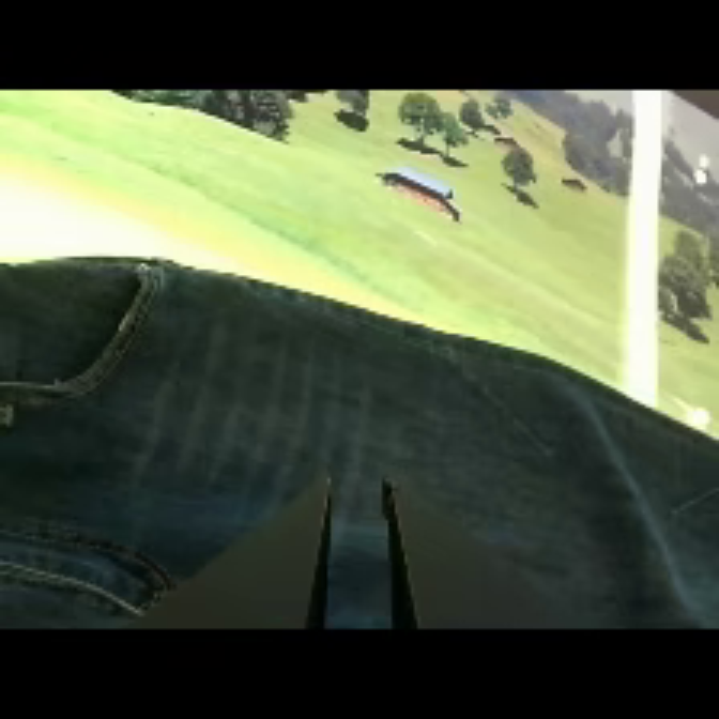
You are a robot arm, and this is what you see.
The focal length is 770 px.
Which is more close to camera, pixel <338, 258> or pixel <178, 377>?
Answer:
pixel <178, 377>
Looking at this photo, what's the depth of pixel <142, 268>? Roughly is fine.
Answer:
about 473 mm
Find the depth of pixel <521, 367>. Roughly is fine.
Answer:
about 580 mm
